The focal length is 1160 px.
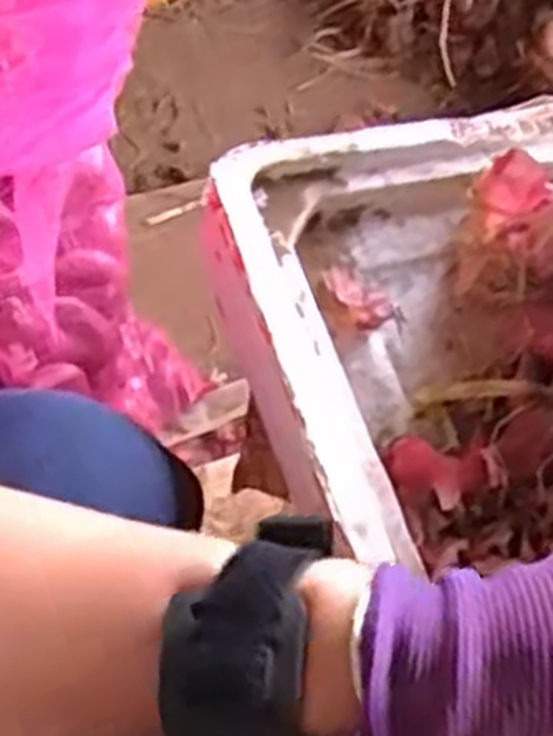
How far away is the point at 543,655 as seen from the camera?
278 mm

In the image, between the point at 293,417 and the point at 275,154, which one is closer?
the point at 293,417

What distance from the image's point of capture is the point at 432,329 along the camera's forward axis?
492 mm

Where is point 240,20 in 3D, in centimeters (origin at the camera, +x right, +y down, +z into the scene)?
(-3.7, -36.1, 118.0)

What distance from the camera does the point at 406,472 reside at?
0.441m

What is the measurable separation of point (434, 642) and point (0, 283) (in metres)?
0.291

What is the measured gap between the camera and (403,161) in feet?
1.691

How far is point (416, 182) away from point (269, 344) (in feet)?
0.404

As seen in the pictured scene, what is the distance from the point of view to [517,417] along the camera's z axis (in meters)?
0.438

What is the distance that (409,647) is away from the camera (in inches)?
11.21

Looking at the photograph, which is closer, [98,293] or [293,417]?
[293,417]

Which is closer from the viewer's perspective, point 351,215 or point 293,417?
point 293,417

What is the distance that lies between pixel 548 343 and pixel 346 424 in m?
0.090

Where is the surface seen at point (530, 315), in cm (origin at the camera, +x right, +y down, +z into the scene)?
(10.1, -2.1, 45.7)

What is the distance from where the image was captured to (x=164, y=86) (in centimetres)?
109.1

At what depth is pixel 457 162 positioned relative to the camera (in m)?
0.521

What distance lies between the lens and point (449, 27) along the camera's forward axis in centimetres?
112.5

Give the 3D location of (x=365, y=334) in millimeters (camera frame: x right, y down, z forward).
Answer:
(37, -14, 480)

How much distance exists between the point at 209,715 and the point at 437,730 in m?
0.056

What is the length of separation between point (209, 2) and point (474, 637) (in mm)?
1024

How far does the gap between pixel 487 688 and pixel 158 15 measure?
0.986m
